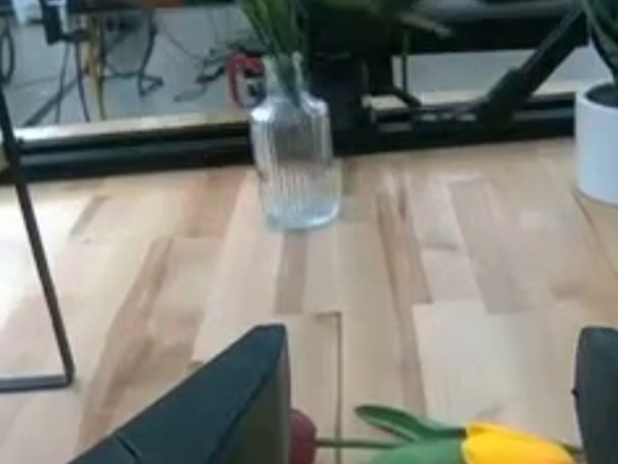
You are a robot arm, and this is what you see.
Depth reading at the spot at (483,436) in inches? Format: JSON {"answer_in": 15.6}
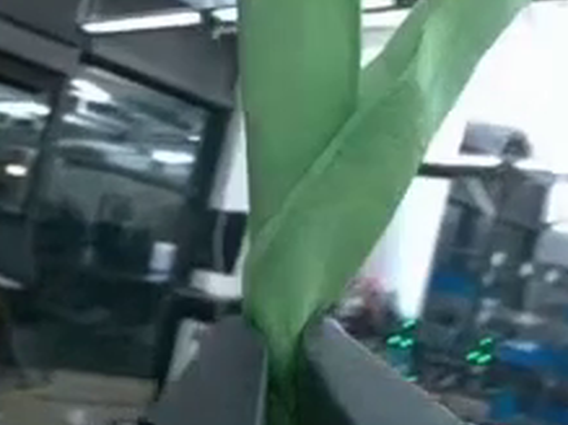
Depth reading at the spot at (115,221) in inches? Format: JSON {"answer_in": 199.7}
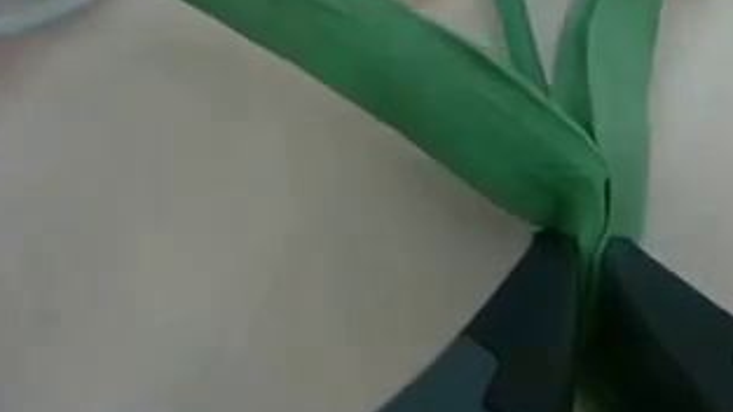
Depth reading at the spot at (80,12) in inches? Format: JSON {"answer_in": 6.1}
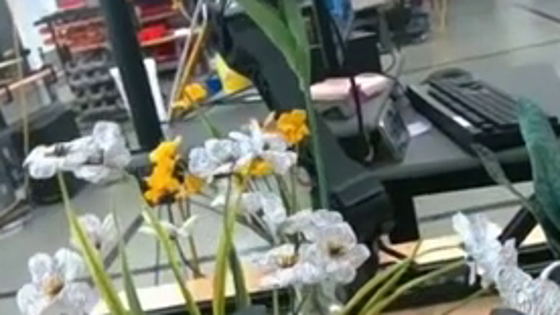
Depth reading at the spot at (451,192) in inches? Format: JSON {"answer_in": 41.5}
